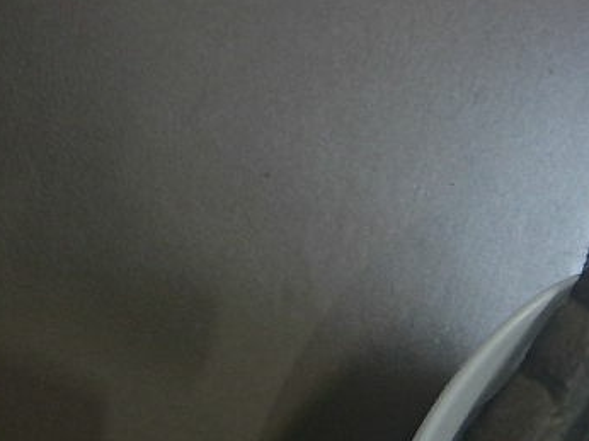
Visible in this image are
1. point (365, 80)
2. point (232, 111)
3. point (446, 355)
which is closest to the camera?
point (232, 111)

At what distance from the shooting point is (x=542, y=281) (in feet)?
0.908

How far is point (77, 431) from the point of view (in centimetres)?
17.3

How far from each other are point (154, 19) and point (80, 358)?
0.242 feet

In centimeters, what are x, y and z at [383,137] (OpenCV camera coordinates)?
(2.5, -2.3, 21.6)

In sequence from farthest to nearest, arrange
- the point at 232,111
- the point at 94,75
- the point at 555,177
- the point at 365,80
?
the point at 555,177
the point at 365,80
the point at 232,111
the point at 94,75

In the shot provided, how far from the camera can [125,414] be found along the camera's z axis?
0.180 meters

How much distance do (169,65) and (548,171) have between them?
150mm

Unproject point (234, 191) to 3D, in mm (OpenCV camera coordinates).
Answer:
(-14, -7, 188)

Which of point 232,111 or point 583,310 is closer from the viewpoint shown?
point 232,111

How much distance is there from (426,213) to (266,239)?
0.058 m

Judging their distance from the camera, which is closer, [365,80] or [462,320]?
[365,80]

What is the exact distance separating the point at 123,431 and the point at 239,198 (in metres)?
0.059

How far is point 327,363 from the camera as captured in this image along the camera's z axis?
0.216 m

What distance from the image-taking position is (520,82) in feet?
0.822

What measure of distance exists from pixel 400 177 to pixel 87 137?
94 millimetres

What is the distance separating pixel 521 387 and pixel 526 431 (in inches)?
0.48

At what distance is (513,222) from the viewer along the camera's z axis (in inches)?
10.23

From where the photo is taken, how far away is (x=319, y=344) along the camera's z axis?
0.213 metres

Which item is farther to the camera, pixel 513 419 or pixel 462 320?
pixel 462 320

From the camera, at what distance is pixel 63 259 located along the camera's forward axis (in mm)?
165

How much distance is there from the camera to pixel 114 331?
6.89 inches

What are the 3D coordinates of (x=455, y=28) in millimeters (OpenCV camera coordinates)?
(47, -56, 228)
